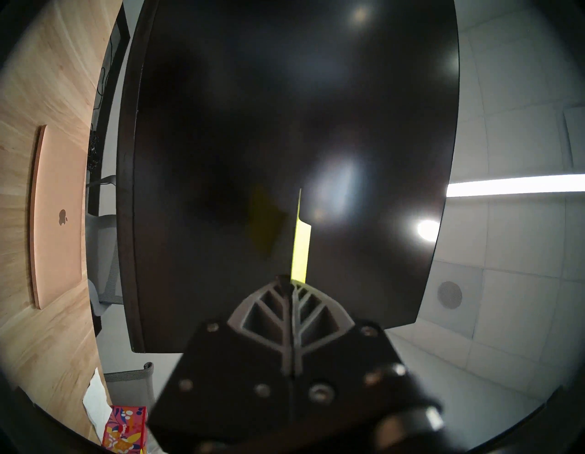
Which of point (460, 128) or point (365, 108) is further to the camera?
point (460, 128)

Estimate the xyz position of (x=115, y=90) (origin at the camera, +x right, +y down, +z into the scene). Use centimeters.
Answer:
(-191.1, -143.3, 204.7)

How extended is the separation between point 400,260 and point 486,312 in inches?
67.46

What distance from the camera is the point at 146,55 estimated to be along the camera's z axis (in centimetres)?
14.8

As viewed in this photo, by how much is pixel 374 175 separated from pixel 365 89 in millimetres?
87

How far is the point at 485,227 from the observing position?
139.4 centimetres

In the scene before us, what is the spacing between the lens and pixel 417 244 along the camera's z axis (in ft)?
0.889

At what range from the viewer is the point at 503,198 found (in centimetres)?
129.2

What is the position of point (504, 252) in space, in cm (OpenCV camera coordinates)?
(144.6, 20.7, 125.5)

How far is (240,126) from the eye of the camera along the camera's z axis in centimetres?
18.4

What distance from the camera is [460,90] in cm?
167.3

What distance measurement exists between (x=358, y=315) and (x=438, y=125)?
25.3 cm

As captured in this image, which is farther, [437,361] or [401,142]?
[437,361]

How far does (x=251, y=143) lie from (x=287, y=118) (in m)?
0.039

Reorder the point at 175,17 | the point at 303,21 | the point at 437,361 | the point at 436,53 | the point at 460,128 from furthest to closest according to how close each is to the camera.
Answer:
1. the point at 460,128
2. the point at 437,361
3. the point at 436,53
4. the point at 303,21
5. the point at 175,17

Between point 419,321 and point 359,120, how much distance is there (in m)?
2.110

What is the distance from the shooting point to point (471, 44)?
1.522 m

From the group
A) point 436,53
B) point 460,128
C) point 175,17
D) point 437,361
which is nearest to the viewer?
point 175,17

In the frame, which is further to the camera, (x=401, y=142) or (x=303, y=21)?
(x=401, y=142)

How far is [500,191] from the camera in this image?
4.272 feet

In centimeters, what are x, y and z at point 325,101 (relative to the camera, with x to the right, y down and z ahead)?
(3.4, -11.2, 20.1)

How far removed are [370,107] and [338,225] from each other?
125 mm

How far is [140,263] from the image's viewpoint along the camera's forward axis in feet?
0.590
